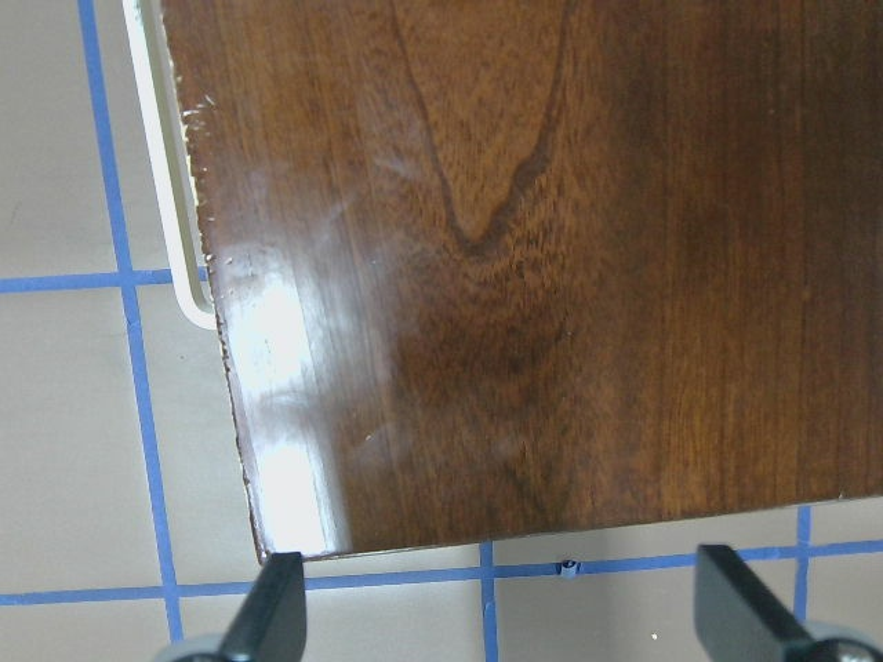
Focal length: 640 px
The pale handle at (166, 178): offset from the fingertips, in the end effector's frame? Left: 14.1 cm, up: 11.3 cm and forward: 14.4 cm
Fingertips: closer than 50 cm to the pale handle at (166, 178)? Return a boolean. True
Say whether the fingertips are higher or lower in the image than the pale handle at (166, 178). Lower
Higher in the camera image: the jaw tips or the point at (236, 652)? The jaw tips
